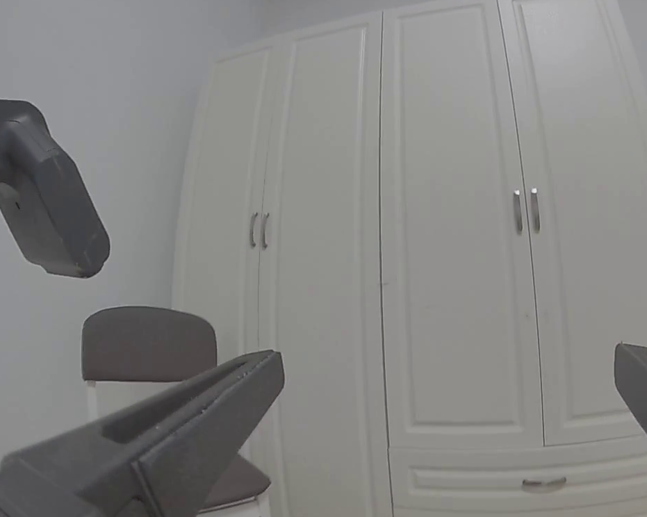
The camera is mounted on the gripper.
As for the spot at pixel (363, 247) and the spot at pixel (121, 230), the farther away is the spot at pixel (121, 230).
The camera sees the spot at pixel (438, 288) at a depth of 0.90 m.
Going straight from the spot at pixel (363, 247) to the spot at pixel (225, 274) covers 0.49 m.
From the spot at pixel (121, 230) to the spot at pixel (175, 267) it is 0.28 m.
The spot at pixel (175, 267) and the spot at pixel (481, 484) differ in depth, and the closer of them is the spot at pixel (481, 484).
In the real scene, the spot at pixel (584, 51) and the spot at pixel (481, 484) are separated by 1.23 m, point to point.
